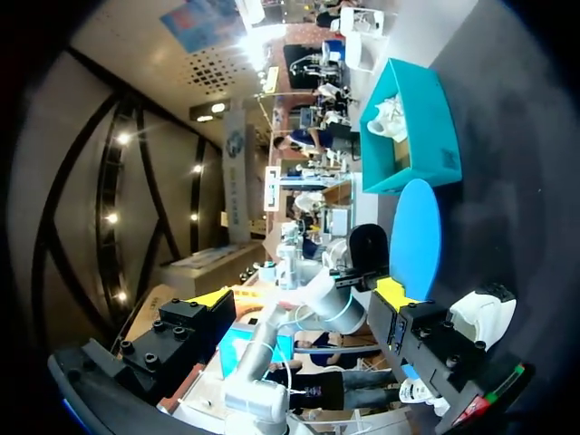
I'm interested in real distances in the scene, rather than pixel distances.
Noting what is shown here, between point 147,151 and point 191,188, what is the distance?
2288 millimetres

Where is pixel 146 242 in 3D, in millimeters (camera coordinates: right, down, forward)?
(-4488, 563, 4084)

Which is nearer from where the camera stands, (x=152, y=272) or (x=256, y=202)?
(x=152, y=272)

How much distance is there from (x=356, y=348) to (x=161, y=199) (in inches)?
238.99

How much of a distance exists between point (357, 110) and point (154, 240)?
6499mm

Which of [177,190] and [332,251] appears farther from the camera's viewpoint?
[177,190]

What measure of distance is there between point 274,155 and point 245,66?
3.402m

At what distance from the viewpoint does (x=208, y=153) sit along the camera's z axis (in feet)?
21.413

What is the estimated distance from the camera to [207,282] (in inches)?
195.45

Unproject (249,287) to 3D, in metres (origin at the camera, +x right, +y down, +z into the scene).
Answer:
(-1.592, 1.937, 5.309)

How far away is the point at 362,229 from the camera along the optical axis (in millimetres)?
304

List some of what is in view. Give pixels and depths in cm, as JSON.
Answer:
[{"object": "insole", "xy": [414, 238], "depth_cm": 17.8}]

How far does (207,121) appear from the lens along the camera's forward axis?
5575 millimetres

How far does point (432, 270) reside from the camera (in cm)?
14.6

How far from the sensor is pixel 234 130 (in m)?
5.881

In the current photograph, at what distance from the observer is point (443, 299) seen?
335 millimetres

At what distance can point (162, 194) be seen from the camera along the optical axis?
15.242 ft

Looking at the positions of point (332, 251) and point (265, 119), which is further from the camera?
point (265, 119)
